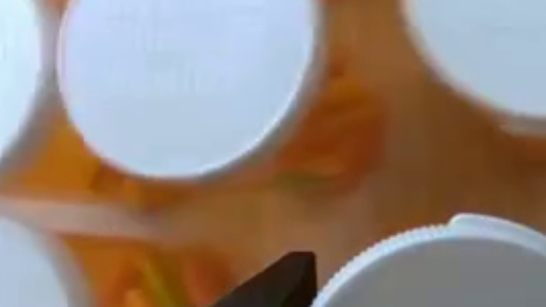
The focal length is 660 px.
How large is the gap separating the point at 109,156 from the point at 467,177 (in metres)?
0.079

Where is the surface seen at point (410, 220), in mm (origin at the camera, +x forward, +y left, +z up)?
(150, -32, -15)

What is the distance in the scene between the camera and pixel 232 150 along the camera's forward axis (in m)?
0.100

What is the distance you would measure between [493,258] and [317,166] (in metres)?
0.083

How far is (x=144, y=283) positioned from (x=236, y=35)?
3.46 inches

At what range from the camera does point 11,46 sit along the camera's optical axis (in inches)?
4.63

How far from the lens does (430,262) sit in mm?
76

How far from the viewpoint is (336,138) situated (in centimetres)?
15.7

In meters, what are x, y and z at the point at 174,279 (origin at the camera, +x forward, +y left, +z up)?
(0.170, 0.023, -0.031)

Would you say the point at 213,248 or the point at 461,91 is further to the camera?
the point at 213,248

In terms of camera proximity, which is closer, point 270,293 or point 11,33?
point 270,293

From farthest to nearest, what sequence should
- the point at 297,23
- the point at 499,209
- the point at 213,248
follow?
the point at 213,248
the point at 499,209
the point at 297,23

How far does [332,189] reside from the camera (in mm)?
158

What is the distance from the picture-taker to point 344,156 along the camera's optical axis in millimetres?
157

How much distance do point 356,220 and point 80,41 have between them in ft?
0.240

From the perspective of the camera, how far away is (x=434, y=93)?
0.150 m

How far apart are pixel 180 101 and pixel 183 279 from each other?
0.078 m

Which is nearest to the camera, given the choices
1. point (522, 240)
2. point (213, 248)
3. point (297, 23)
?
point (522, 240)

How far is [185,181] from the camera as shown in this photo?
4.07 inches

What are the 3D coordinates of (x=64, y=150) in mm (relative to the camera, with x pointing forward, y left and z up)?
(127, 36, 0)

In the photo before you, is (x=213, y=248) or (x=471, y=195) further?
(x=213, y=248)

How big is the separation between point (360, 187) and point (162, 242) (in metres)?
0.053

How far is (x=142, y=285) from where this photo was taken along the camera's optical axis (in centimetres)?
16.9
